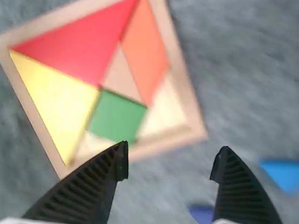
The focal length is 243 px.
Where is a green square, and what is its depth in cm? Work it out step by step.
Position in the image: (117, 118)
Edge pixels: (94, 109), (138, 127)
Size in pixels = √((138 − 94)² + (127 − 109)²) = 48 px
Real size ≈ 3.6 cm
Distance from the camera = focal length × real size ÷ size in pixels = 243 × 3.6 ÷ 48 = 18.2 cm
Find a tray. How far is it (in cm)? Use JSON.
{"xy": [181, 77], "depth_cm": 16.9}
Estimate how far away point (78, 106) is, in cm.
17.9
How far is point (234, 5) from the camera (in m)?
0.162
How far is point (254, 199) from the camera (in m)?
0.088
